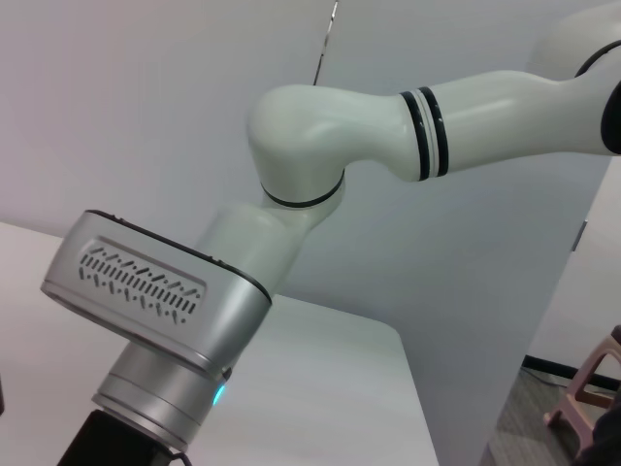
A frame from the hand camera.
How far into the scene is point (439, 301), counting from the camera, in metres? Around 0.839 metres.
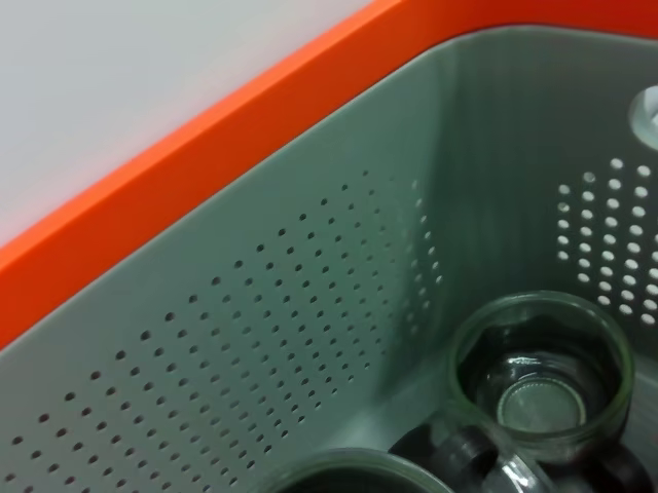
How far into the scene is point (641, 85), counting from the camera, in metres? Around 0.209 metres.
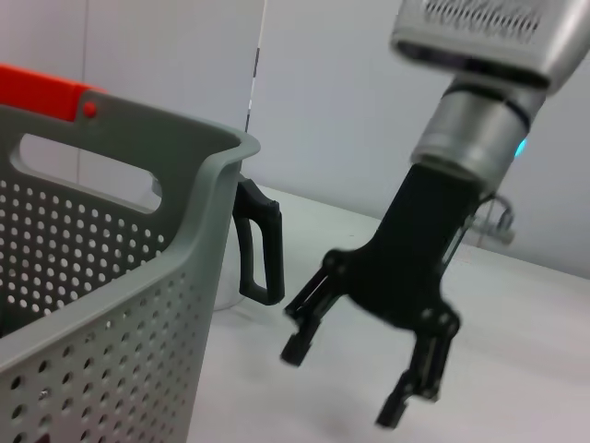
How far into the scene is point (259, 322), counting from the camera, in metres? Around 0.505 metres.
